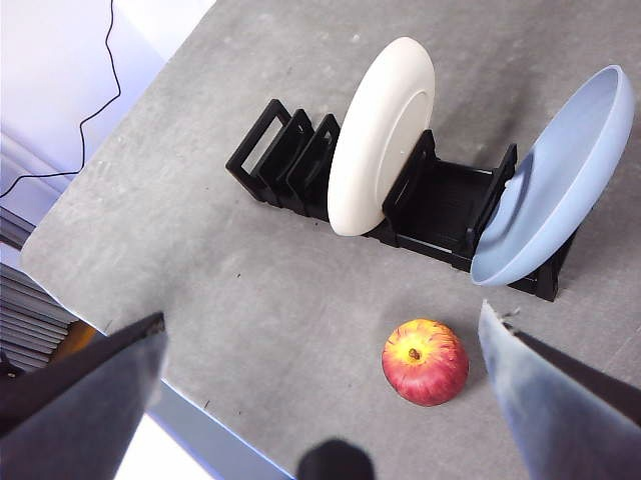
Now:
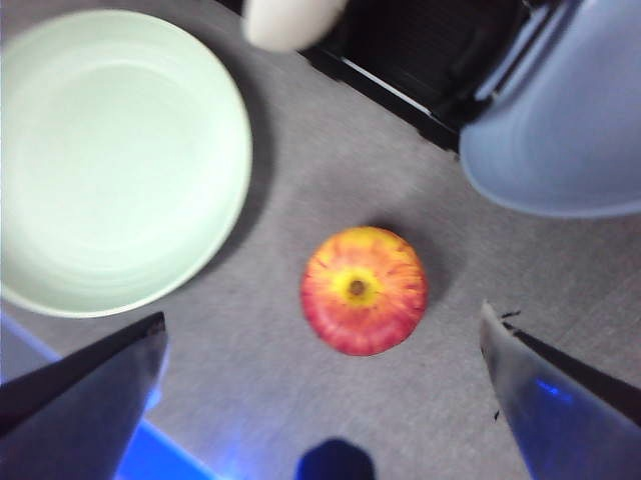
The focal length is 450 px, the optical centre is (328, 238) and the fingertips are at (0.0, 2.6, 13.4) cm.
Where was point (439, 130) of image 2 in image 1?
[461, 261]
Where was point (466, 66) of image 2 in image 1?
[473, 223]
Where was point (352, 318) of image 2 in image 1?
[412, 371]
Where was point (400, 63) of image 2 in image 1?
[433, 230]
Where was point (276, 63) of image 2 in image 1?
[362, 246]
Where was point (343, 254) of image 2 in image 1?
[401, 334]
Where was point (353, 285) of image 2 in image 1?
[410, 352]
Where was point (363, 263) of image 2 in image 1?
[413, 337]
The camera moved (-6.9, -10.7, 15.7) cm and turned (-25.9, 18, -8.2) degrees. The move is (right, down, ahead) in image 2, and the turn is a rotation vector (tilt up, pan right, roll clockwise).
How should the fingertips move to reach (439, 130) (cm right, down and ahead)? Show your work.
Same point in image 1: (461, 261)
Lens distortion: small
With the camera's turn undone = (461, 261) rotated by (25.9, -18, 8.2) degrees = (329, 60)
Shift in x = 329 − 439 = -110 px
Pixels from centre = 329 − 328 = 1 px
Depth = (focal length × move right − pixels from centre × move ahead) / shift = (450 × (-6.9) − 1 × 15.7) / (-110) = (-3105 − 15.7) / (-110) = -3120.7 / (-110) = 28.4 cm
Right of the camera = (x − centre x) × depth / focal length = (439 − 328) × 28.4 / 450 = 7.0 cm
Down from the camera = (y − centre y) × depth / focal length = (130 − 238) × 28.4 / 450 = -6.8 cm
From the fingertips = (right, down, depth) − fingertips = (7.0, -6.8, 28.4) − (0.0, 2.6, 13.4) = (7.0, -9.4, 15.0) cm
If I closed now, would that point be between the fingertips? no
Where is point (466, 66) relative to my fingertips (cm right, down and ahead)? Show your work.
Same point in image 1: (473, 223)
Lens distortion: small
With the camera's turn undone = (473, 223) rotated by (25.9, -18, 8.2) degrees = (349, 20)
Shift in x = 349 − 466 = -117 px
Pixels from centre = 349 − 328 = 21 px
Depth = (focal length × move right − pixels from centre × move ahead) / shift = (450 × (-6.9) − 21 × 15.7) / (-117) = (-3105 − 329.7) / (-117) = -3434.7 / (-117) = 29.4 cm
Right of the camera = (x − centre x) × depth / focal length = (466 − 328) × 29.4 / 450 = 9.0 cm
Down from the camera = (y − centre y) × depth / focal length = (66 − 238) × 29.4 / 450 = -11.2 cm
From the fingertips = (right, down, depth) − fingertips = (9.0, -11.2, 29.4) − (0.0, 2.6, 13.4) = (9.0, -13.8, 16.0) cm
If I closed now, would that point be between the fingertips? no
